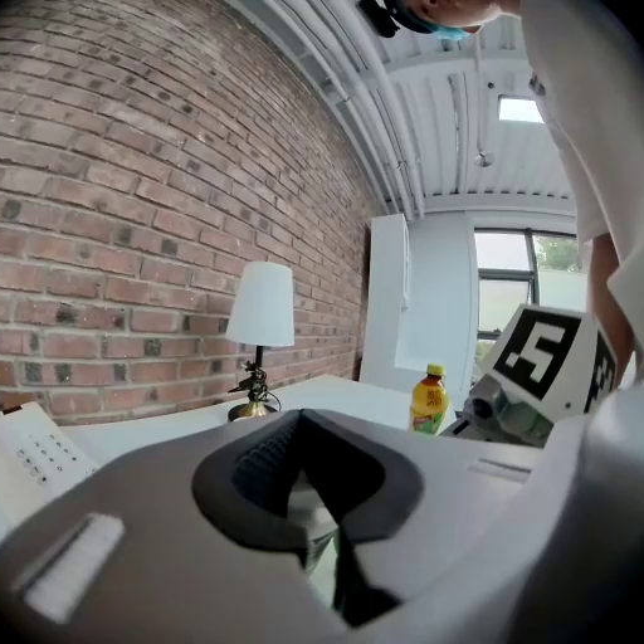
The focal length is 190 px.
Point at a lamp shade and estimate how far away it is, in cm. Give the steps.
Location: (262, 318)
Edge pixels: (260, 262), (260, 345)
Size in pixels = 345 - 262 = 83 px
Actual size ≈ 17.5 cm
Distance = focal length * actual size / size in pixels = 190 * 17.5 / 83 = 40.1 cm
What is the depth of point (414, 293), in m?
2.37
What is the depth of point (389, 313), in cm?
135.8
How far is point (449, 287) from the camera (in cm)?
212.3
